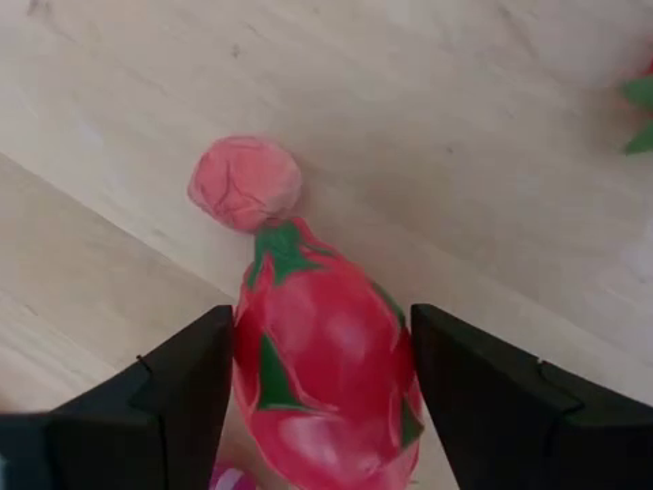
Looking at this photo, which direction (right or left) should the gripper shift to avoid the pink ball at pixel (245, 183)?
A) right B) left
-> A) right
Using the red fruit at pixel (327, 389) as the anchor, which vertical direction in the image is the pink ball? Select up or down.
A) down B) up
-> B) up
